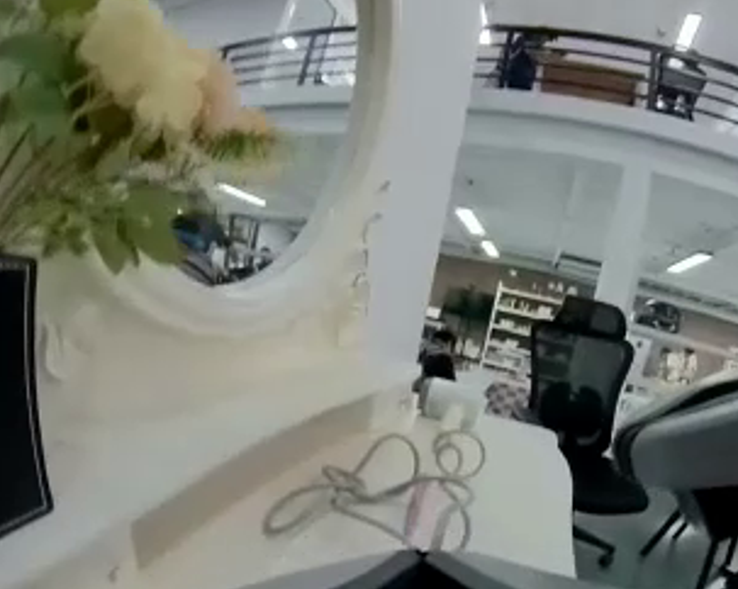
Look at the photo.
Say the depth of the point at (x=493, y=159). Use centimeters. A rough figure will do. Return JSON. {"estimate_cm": 336}
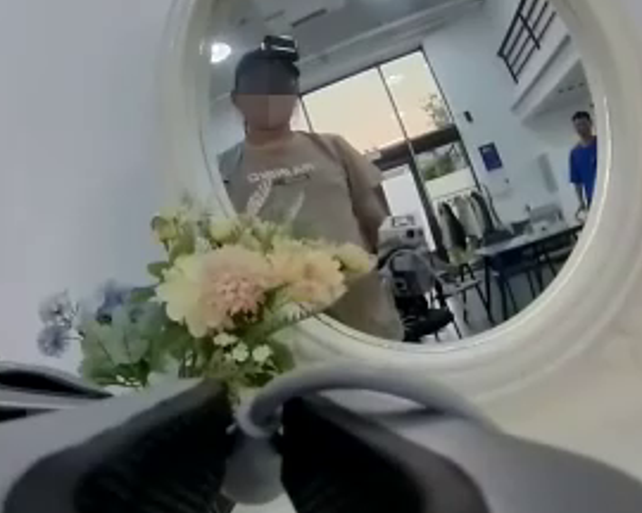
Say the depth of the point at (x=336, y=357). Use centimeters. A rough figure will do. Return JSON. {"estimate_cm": 37}
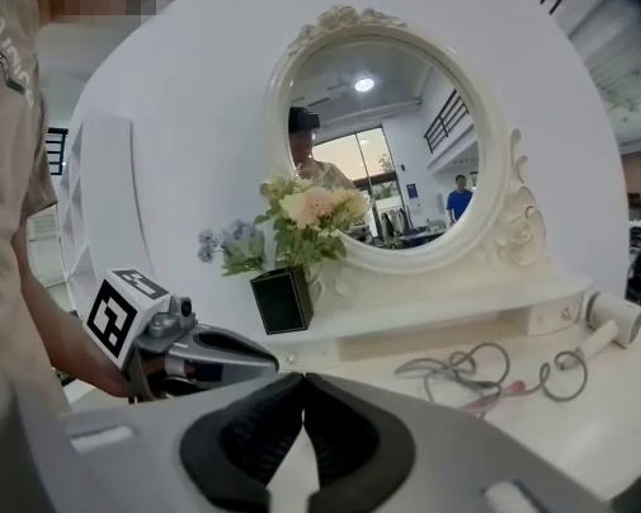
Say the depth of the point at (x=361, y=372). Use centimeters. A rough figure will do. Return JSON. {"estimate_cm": 33}
